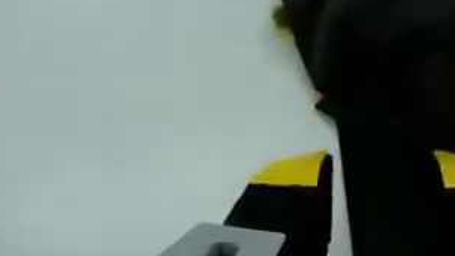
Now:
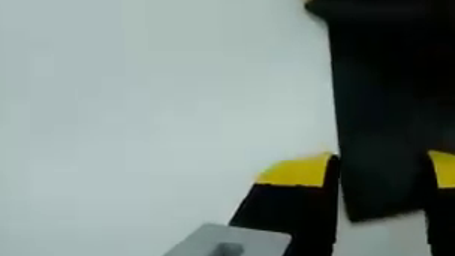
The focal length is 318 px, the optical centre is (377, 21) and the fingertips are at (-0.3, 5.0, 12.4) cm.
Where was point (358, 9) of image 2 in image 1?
[366, 115]
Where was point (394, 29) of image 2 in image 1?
[398, 134]
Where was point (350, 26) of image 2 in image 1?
[360, 128]
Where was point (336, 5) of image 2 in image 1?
[345, 108]
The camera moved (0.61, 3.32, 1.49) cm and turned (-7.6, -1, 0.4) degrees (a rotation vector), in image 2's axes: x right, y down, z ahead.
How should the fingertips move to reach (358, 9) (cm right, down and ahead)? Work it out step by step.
Same point in image 1: (366, 115)
Lens distortion: small
Corrected for the turn = (366, 115) rotated by (7.6, 1, -0.4) degrees = (372, 71)
Shift in y = 71 - 9 = 62 px
Pixels from centre = 71 - 21 = 50 px
Depth = (focal length * move down - pixels from centre * move ahead) / shift = (318 * 3.32 - 50 * 1.49) / 62 = (1055.76 - 74.5) / 62 = 981.26 / 62 = 15.8 cm
Right of the camera = (x - centre x) * depth / focal length = (358 - 377) * 15.8 / 318 = -0.9 cm
Down from the camera = (y - centre y) * depth / focal length = (9 - 21) * 15.8 / 318 = -0.6 cm
From the fingertips = (right, down, depth) - fingertips = (-0.9, -0.6, 15.8) - (-0.3, 5.0, 12.4) = (-0.6, -5.6, 3.4) cm
Between the fingers? no
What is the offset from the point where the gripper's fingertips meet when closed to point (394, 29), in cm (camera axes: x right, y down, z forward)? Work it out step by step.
Same point in image 1: (398, 134)
Lens distortion: too large to triangulate
Depth by eye: about 15.1 cm
Right of the camera = (x - centre x) * depth / focal length = (394 - 377) * 15.1 / 318 = 0.8 cm
Down from the camera = (y - centre y) * depth / focal length = (29 - 21) * 15.1 / 318 = 0.4 cm
From the fingertips = (right, down, depth) - fingertips = (0.8, 0.4, 15.1) - (-0.3, 5.0, 12.4) = (1.1, -4.6, 2.7) cm
Between the fingers? no
